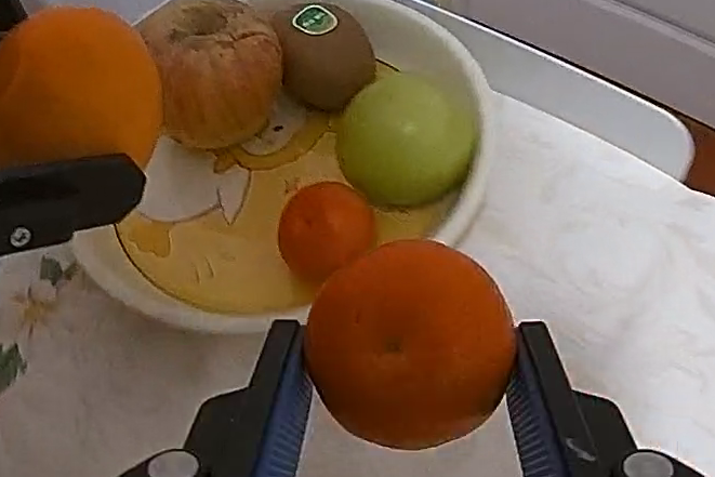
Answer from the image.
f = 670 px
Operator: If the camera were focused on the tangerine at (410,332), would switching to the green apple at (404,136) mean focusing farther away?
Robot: yes
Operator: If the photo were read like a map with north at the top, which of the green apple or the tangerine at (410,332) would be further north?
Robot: the green apple
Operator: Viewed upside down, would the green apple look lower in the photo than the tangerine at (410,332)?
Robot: yes
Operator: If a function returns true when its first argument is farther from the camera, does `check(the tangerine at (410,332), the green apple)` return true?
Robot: no
